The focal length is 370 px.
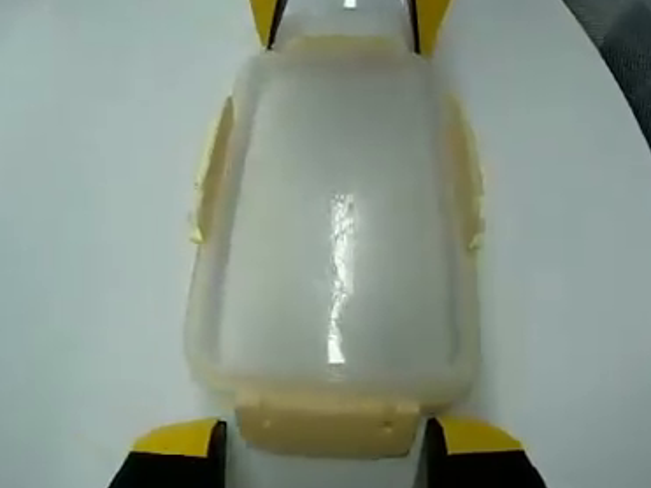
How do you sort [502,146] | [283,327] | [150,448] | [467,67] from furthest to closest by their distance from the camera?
[467,67] > [502,146] > [283,327] > [150,448]

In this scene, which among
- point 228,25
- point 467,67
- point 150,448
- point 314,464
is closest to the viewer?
point 150,448

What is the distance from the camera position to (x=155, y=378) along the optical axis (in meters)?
0.132

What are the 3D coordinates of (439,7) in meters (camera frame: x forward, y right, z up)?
(0.157, 0.057, 0.122)

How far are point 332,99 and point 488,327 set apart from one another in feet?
0.429

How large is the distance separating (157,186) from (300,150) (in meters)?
0.072

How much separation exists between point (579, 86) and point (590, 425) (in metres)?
0.200

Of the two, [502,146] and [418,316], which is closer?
[418,316]

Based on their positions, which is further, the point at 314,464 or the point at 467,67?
the point at 467,67

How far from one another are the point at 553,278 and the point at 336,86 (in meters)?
0.142

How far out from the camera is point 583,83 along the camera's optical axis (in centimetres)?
18.5

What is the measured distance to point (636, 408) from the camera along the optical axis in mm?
110

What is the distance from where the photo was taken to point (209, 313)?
5.56 inches

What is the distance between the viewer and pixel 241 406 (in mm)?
112

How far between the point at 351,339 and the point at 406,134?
98mm

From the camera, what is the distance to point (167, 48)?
0.701ft

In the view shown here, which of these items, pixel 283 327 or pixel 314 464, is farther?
pixel 283 327

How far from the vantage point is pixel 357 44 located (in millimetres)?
195

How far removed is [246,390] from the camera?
0.119 metres

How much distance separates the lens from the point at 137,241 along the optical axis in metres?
0.156

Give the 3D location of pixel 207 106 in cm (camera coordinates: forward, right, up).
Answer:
(18.6, -6.4, 7.5)

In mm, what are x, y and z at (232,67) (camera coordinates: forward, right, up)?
(197, -56, 103)

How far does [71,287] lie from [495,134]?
224mm
